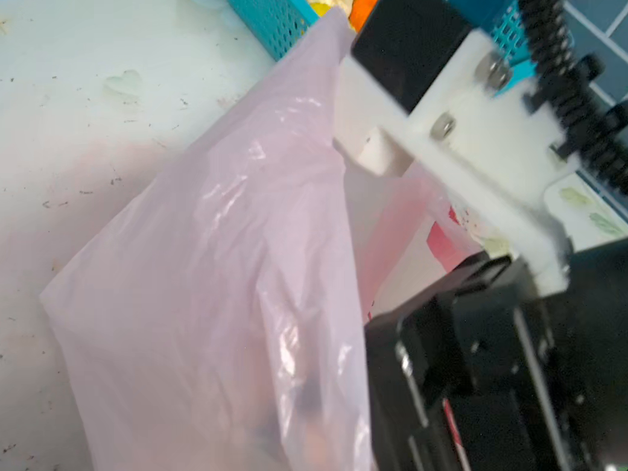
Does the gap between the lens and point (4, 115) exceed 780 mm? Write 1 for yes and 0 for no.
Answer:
0
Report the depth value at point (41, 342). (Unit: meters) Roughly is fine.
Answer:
0.30 m
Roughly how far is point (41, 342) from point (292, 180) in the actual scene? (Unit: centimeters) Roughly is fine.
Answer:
29 cm
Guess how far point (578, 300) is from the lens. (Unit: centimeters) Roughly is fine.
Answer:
9 cm
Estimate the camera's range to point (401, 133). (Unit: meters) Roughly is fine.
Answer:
0.10 m
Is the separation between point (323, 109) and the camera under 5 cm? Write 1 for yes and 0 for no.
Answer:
0
